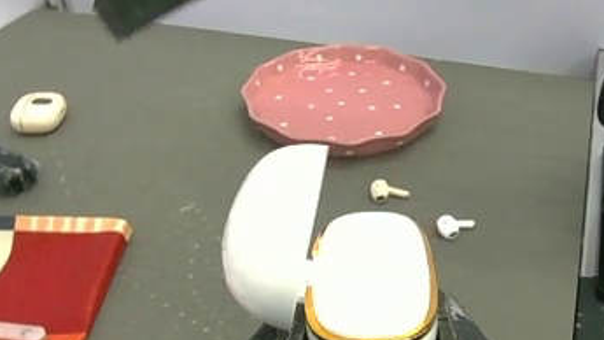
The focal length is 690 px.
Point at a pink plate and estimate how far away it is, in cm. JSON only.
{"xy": [351, 99], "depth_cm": 68.1}
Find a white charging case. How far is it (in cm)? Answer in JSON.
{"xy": [366, 284], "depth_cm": 11.8}
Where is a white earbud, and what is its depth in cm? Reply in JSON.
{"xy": [449, 226], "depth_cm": 53.0}
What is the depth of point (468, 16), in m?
0.80
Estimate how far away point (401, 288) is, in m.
0.12
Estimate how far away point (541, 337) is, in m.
0.45
